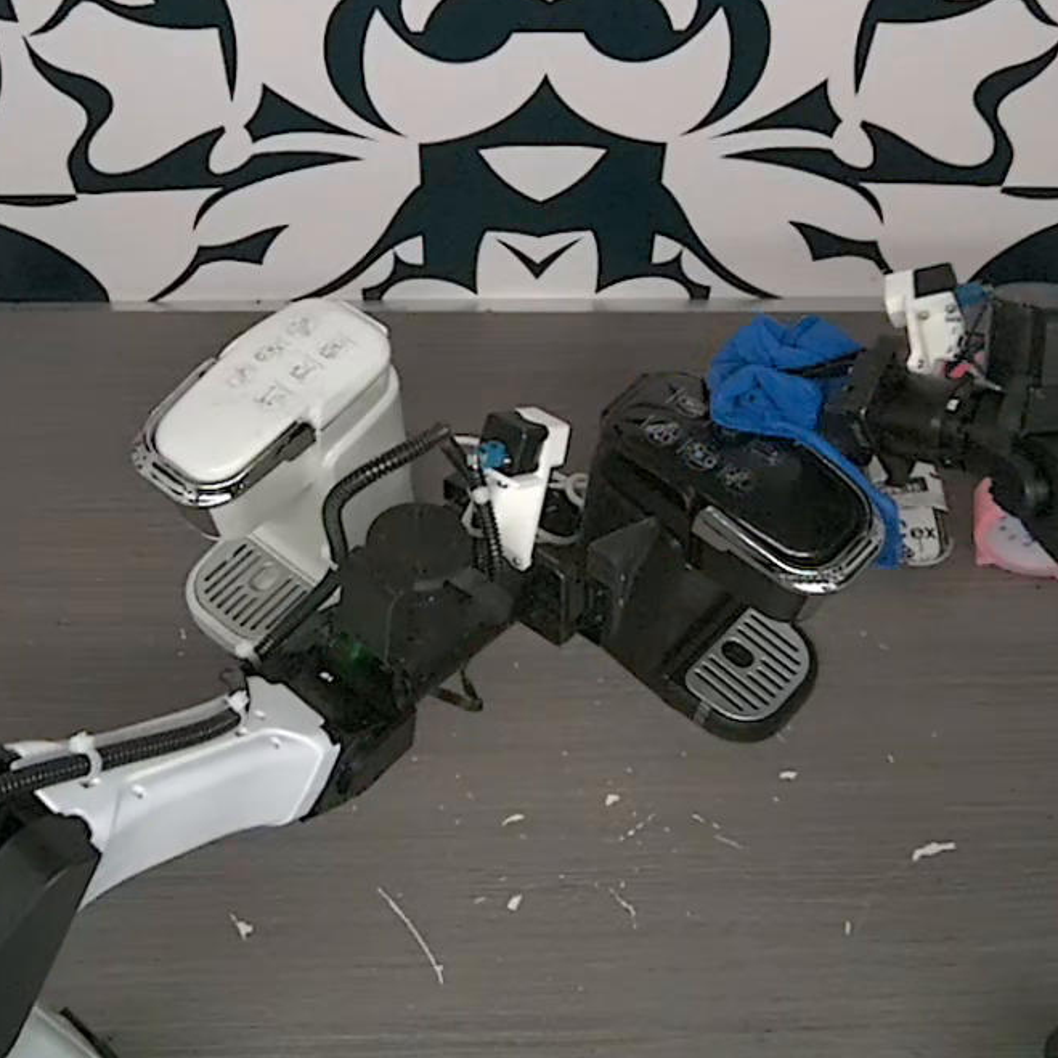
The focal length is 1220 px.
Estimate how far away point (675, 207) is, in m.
1.181
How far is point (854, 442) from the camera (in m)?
0.795
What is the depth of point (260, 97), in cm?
108.0
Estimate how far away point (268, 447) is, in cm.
82.0
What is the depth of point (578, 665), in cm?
97.2
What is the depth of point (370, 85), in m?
1.073
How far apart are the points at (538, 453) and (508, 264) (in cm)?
54.3
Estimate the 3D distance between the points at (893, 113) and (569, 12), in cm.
32.1
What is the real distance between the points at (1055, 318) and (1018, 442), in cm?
7.2
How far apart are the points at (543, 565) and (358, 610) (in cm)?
13.0
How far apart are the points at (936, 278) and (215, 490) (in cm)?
51.3
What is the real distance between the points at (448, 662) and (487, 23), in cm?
57.4
